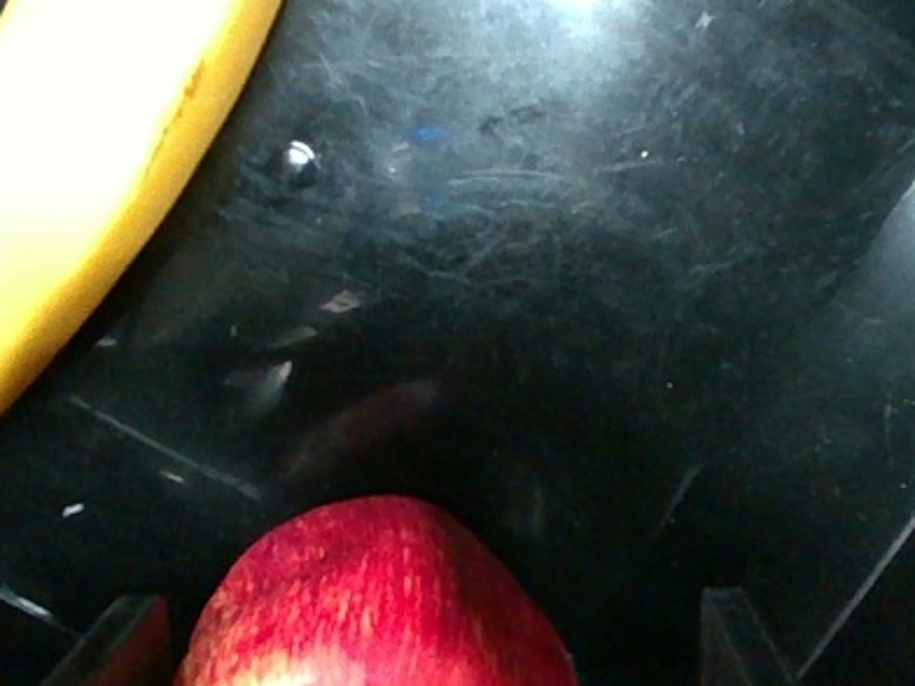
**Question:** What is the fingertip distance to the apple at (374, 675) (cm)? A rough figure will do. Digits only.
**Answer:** 4

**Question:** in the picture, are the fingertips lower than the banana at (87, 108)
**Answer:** yes

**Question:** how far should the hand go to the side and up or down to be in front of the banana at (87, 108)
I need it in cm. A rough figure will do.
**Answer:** left by 5, up by 9

